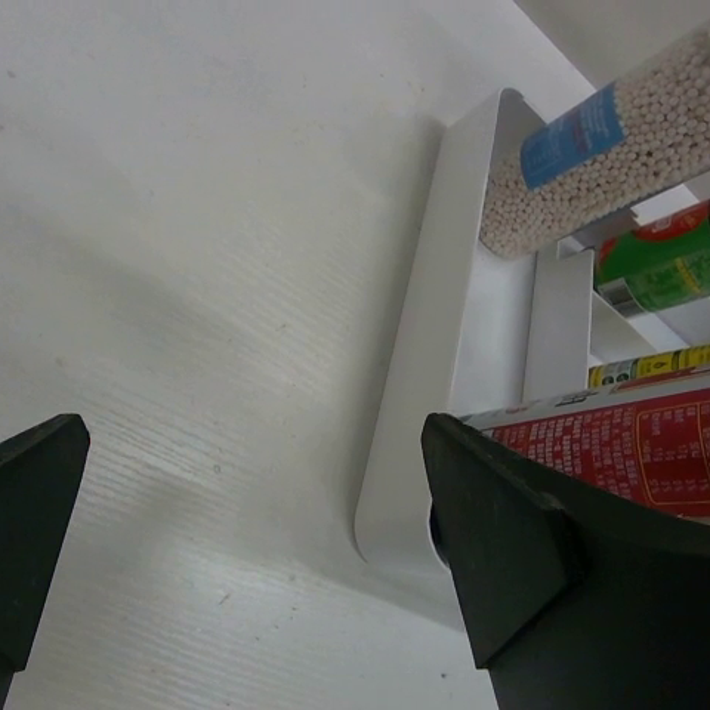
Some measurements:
Prompt: How far forward until the jaws are level with the granule jar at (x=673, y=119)?
[1] 155 mm [2] 89 mm [3] 51 mm [4] 270 mm
Response: 1

Prompt: hey which is nearer the gripper tips, the red label at (x=673, y=454) or the sauce bottle at (x=692, y=255)?
[1] the sauce bottle [2] the red label
Response: 2

Prompt: Estimate how far the granule jar sits to the left or right of the gripper tips.
[1] right: 178 mm [2] left: 178 mm
Response: 1

